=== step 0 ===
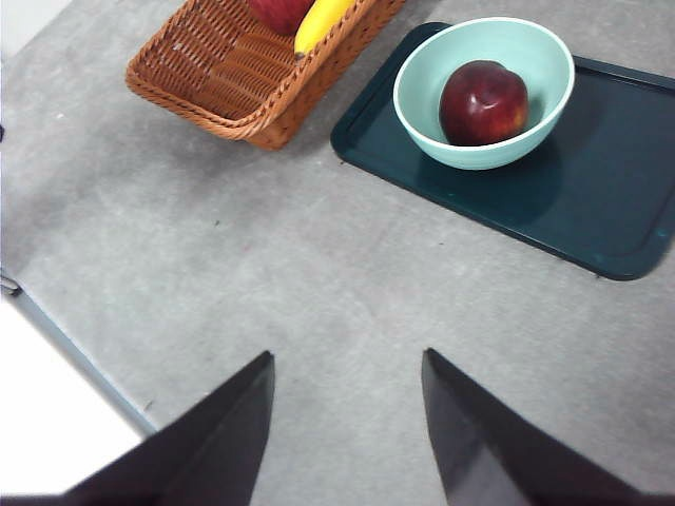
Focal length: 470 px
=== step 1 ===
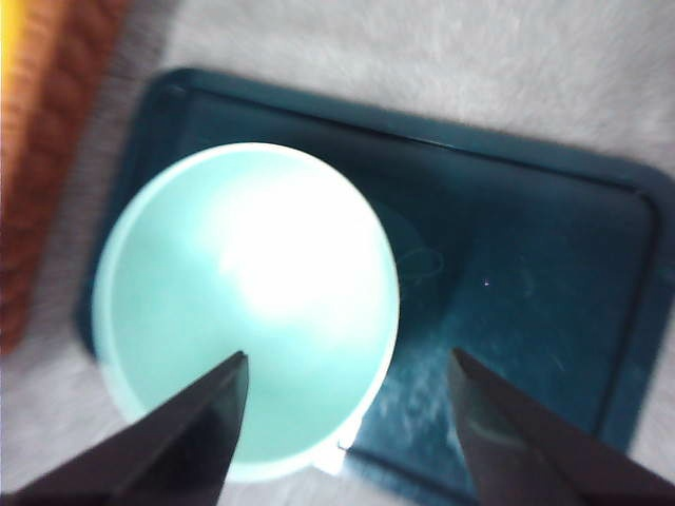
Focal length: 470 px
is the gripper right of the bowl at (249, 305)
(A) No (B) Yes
(B) Yes
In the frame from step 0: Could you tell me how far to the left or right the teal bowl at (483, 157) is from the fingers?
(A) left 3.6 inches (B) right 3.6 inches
(B) right 3.6 inches
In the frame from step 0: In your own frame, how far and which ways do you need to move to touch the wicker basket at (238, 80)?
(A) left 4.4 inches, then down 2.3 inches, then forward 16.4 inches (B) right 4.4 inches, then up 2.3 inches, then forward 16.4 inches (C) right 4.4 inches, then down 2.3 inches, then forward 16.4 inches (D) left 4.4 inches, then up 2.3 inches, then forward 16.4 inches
(D) left 4.4 inches, then up 2.3 inches, then forward 16.4 inches
